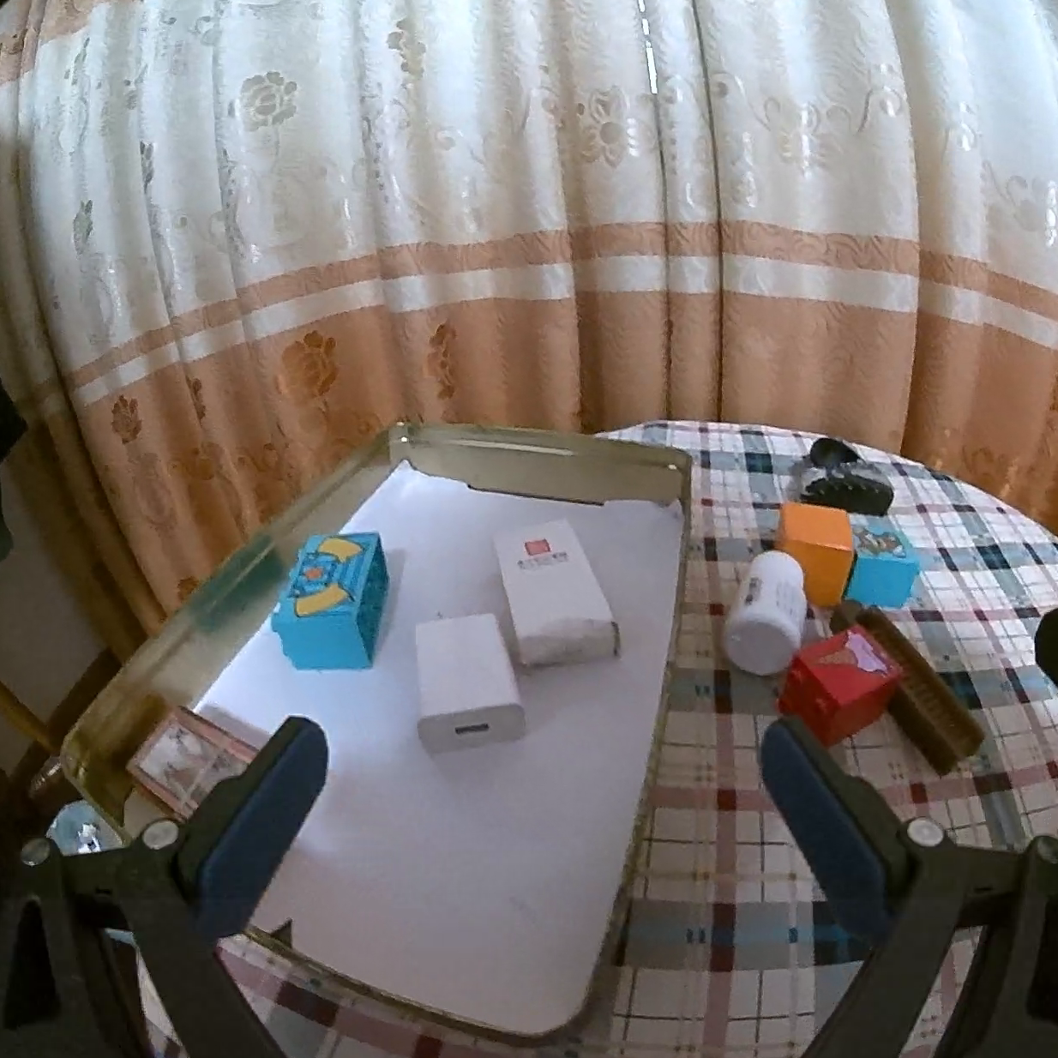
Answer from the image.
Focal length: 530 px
Input: How far off is the white charger at [468, 682] from whoever took this picture?
Options: 16.2in | 5.0in | 10.9in | 7.4in
Output: 7.4in
Input: How far off is the white box at [554, 592] from whoever took this picture?
Options: 8.7in | 5.4in
Output: 8.7in
Input: How far off is the white bottle at [764, 622] from whoever took this picture?
Options: 3.7in | 1.7in | 7.8in | 0.8in
Output: 7.8in
Input: How far off is the blue block at [335, 600] from whoever took this picture?
Options: 17.3in | 11.9in | 8.2in | 5.7in
Output: 8.2in
Input: How far off is the red box at [841, 686] from whoever took this picture?
Options: 6.6in | 4.4in
Output: 6.6in
Input: How far off is the orange cube at [815, 549] from whoever took this picture?
Options: 6.1in | 9.0in
Output: 9.0in
